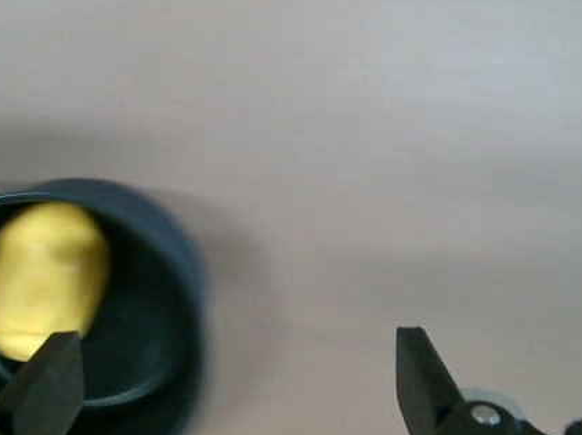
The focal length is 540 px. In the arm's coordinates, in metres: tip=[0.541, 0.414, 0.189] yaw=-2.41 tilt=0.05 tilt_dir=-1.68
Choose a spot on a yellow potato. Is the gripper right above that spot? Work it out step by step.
Yellow potato: at (44, 278)
Spot straight below the gripper: (243, 212)
Offset right in the image ≈ -0.107 m
Offset up in the image ≈ -0.022 m
Image right, in the arm's axes = (cos(yaw), sin(yaw)) = (cos(-2.41), sin(-2.41)) = (-0.744, -0.668)
Image up, in the arm's axes = (-sin(yaw), cos(yaw)) = (0.668, -0.744)
Move = offset right × image right + offset up × image up = -0.107 × (-0.744, -0.668) + (-0.022) × (0.668, -0.744) = (0.065, 0.088) m
Goal = tip + move = (0.541, 0.414) + (0.065, 0.088) = (0.606, 0.502) m
Distance to move = √(0.065² + 0.088²) = 0.109 m
Lined up (within 0.02 m)? 0.109 ≥ 0.02, so no
